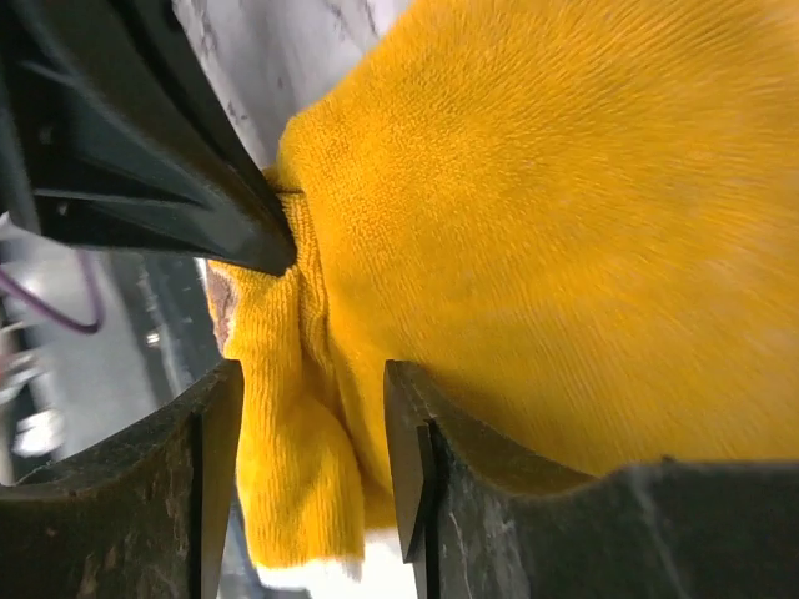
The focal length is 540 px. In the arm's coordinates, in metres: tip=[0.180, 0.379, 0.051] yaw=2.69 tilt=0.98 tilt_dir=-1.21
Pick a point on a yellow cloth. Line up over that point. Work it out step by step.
Yellow cloth: pixel (568, 180)
Spot straight below the gripper: (364, 352)
Offset right in the image ~ 0.055 m
Offset up in the image ~ 0.052 m
Image right, in the arm's axes = (cos(yaw), sin(yaw)) = (cos(2.69), sin(2.69)) = (-0.900, 0.436)
Image up, in the arm's axes = (-sin(yaw), cos(yaw)) = (-0.436, -0.900)
Move = offset right * image right + offset up * image up = 0.055 * (-0.900, 0.436) + 0.052 * (-0.436, -0.900) = (-0.072, -0.023) m
Target = tip + move = (0.180, 0.379) + (-0.072, -0.023) = (0.108, 0.356) m
Distance to move = sqrt((-0.072)**2 + (-0.023)**2) = 0.076 m
Lined up before moving (within 0.02 m)? 0.076 >= 0.02, so no
